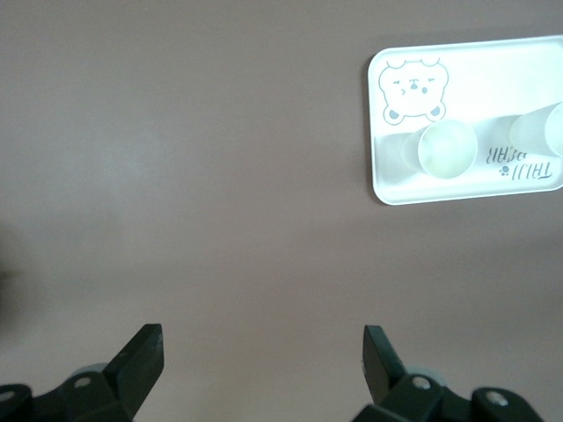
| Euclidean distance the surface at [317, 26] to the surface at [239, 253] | 343 mm |
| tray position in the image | [501, 83] |
